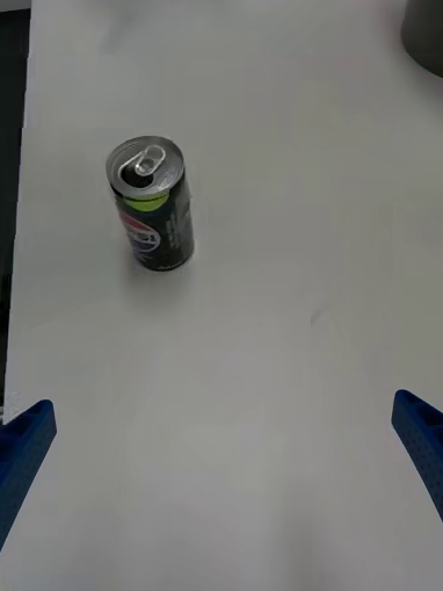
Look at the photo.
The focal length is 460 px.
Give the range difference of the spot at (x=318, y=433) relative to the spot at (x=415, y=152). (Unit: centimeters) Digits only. -11.5
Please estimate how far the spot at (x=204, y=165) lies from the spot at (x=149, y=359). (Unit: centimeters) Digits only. 19.4
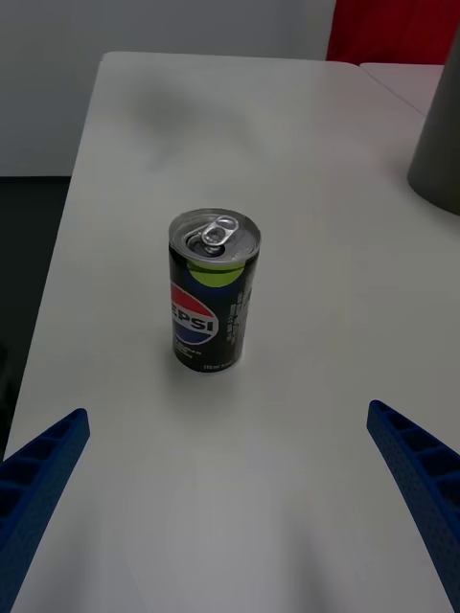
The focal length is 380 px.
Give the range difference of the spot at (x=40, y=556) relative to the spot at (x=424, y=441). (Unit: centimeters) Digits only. 5.9
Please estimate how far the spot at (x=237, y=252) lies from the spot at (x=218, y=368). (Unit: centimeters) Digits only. 9.4
